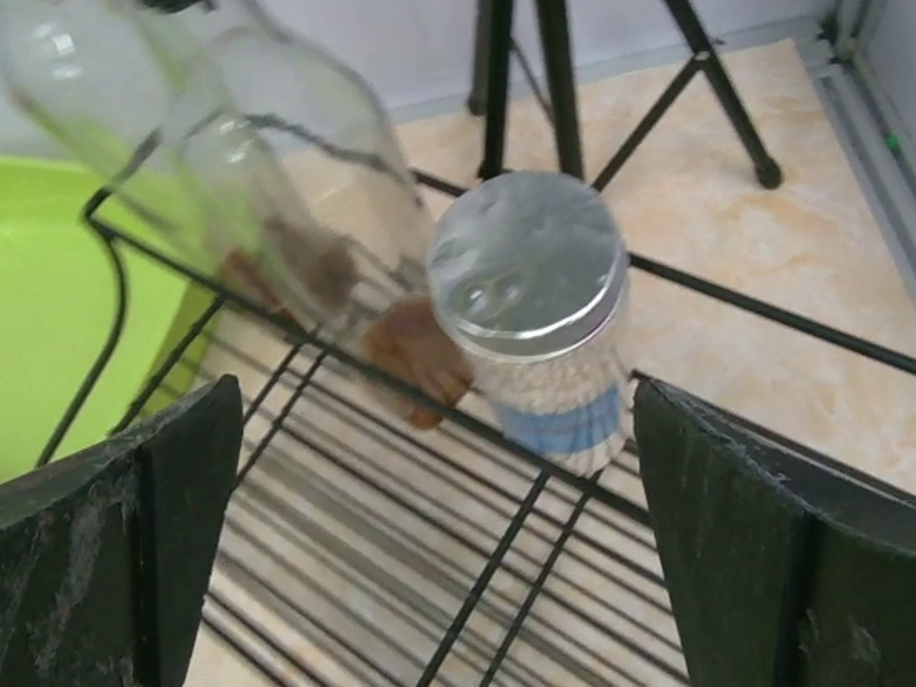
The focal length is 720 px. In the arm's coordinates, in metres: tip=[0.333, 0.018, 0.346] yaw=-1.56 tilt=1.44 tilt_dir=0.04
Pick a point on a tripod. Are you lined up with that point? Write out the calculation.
Tripod: at (549, 25)
Going straight down, the gripper lands at: (574, 620)
Offset right in the picture ≈ 0.029 m, after correcting for the viewing angle (in raw pixels, the point is left of the landing spot)
Offset up in the picture ≈ 0.271 m
Picture right, in the arm's axes = (cos(yaw), sin(yaw)) = (cos(-1.56), sin(-1.56)) = (0.011, -1.000)
Picture up, in the arm's axes = (-sin(yaw), cos(yaw)) = (1.000, 0.011)
Move = offset right × picture right + offset up × picture up = 0.029 × (0.011, -1.000) + 0.271 × (1.000, 0.011) = (0.271, -0.026) m
New position = tip + move = (0.333, 0.018) + (0.271, -0.026) = (0.604, -0.008) m
Length of the move = √(0.271² + (-0.026)²) = 0.272 m
Lined up (within 0.02 m)? 0.272 ≥ 0.02, so no
